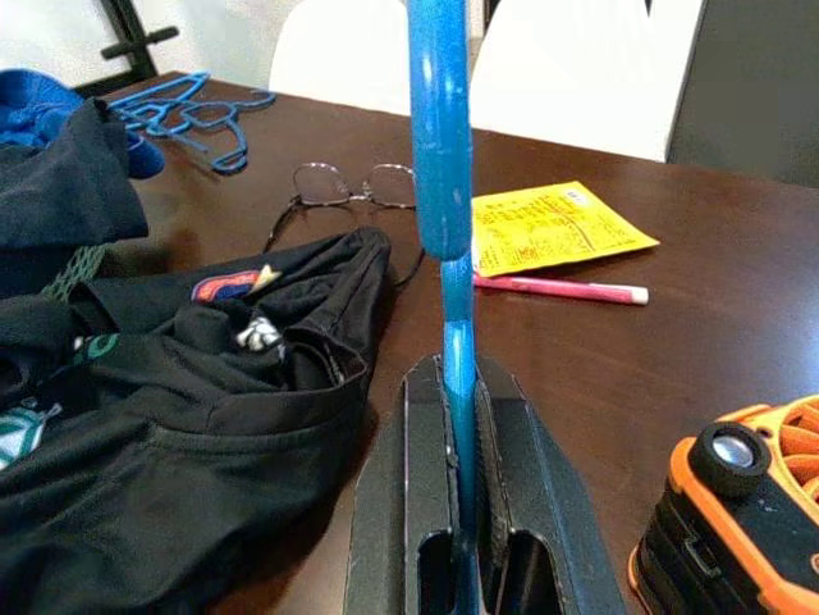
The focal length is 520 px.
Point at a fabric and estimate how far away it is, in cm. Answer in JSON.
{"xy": [192, 441], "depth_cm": 20.7}
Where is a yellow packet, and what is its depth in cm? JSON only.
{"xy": [550, 224], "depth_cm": 40.2}
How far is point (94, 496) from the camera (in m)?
0.19
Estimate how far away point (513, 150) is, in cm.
52.7
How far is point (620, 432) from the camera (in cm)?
26.3
